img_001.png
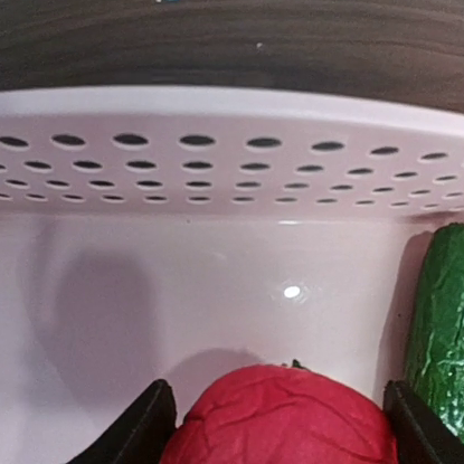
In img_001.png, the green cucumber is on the right.
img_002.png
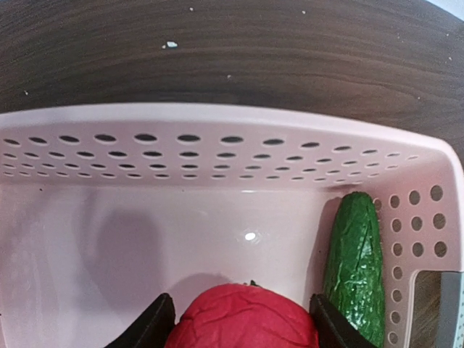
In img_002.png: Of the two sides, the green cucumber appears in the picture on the right.
